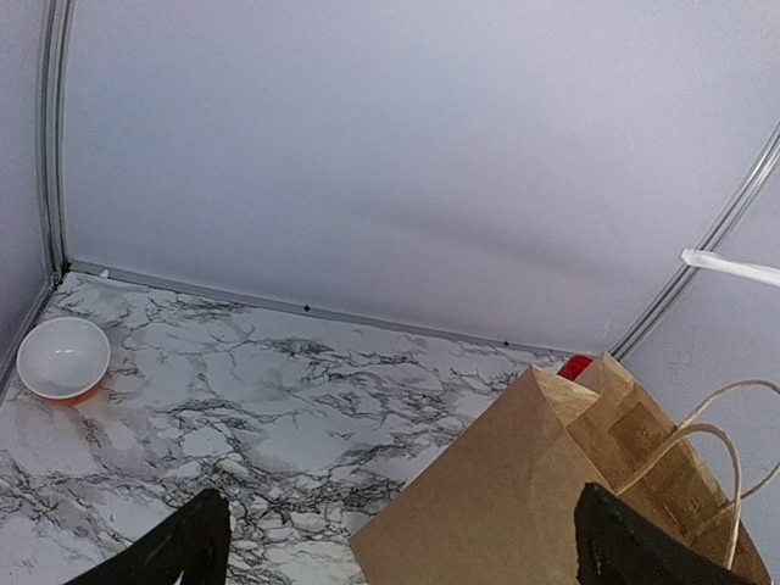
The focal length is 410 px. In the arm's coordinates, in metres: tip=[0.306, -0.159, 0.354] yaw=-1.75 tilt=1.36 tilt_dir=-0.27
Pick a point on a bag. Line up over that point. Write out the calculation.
Bag: pixel (485, 517)
Where the gripper would land: below the picture
Error right in the picture ≈ 0.122 m
Error up in the picture ≈ 0.066 m
Picture right, in the arm's axes = (cos(yaw), sin(yaw)) = (cos(-1.75), sin(-1.75)) = (-0.178, -0.984)
Picture up, in the arm's axes = (-sin(yaw), cos(yaw)) = (0.984, -0.178)
Move = error right · picture right + error up · picture up = 0.122 · (-0.178, -0.984) + 0.066 · (0.984, -0.178) = (0.043, -0.132) m
Target = tip + move = (0.306, -0.159) + (0.043, -0.132) = (0.349, -0.291) m
Distance to move = √(0.043² + (-0.132)²) = 0.139 m
Lined up before the move (within 0.02 m)? 0.139 ≥ 0.02, so no
